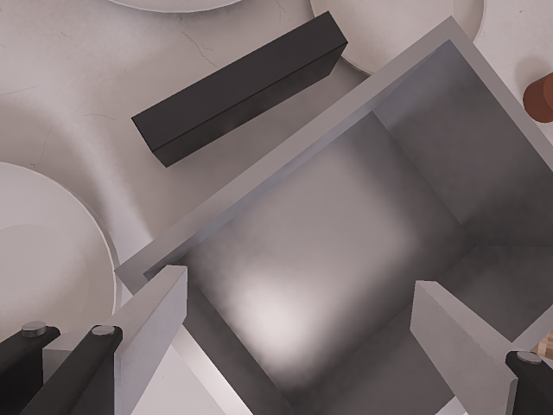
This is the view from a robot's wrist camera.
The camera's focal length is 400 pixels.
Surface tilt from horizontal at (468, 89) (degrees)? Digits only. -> 90
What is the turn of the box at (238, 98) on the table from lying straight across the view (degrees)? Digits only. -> 32
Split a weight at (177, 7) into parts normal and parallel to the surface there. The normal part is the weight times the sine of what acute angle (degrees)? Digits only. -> 61
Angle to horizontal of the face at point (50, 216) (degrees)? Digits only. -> 35
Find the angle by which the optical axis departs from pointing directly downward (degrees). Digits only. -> 8
